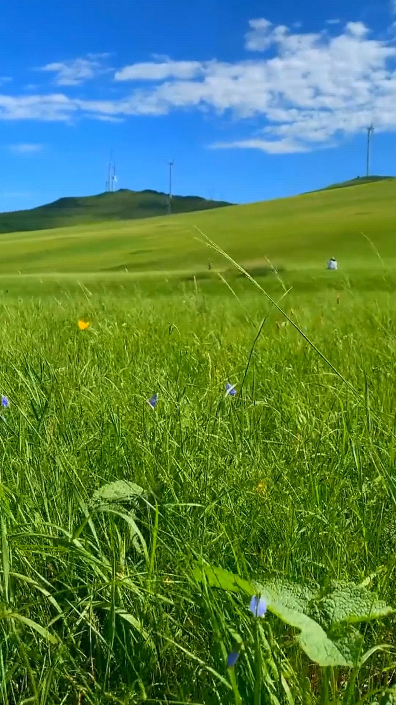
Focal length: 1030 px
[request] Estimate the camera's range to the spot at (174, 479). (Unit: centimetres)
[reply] 158.5 centimetres, roughly.
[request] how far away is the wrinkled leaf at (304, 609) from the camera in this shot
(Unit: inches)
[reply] It's 48.0 inches away.
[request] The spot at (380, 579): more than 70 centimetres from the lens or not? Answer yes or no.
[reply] yes
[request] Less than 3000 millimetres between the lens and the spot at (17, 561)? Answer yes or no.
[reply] yes
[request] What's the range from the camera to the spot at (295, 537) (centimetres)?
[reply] I'd say 140.6 centimetres.
